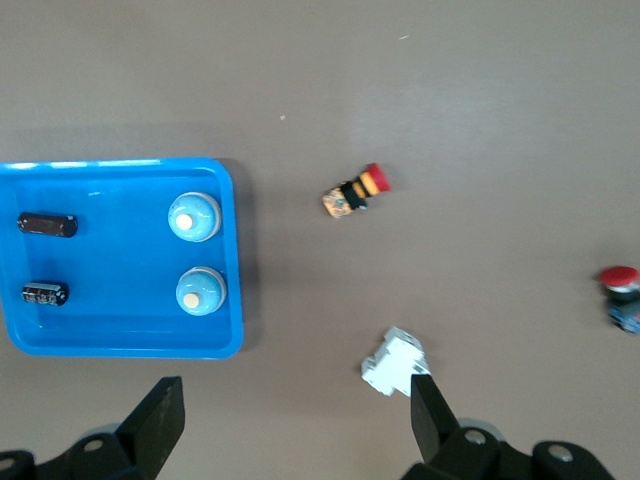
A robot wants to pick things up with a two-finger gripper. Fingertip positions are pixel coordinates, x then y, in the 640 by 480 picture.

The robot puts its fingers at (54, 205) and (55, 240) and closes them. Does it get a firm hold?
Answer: Yes

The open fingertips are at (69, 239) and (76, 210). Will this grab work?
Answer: Yes

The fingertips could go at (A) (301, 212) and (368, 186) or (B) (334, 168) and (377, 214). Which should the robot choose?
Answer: B

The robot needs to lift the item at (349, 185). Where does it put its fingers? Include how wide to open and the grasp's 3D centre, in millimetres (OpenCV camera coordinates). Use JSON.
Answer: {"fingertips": [[343, 172], [369, 211]], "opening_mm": 58, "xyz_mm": [42, -60, 474]}

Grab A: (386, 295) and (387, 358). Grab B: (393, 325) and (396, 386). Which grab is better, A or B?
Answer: B

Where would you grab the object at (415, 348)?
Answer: [[372, 341], [412, 378]]

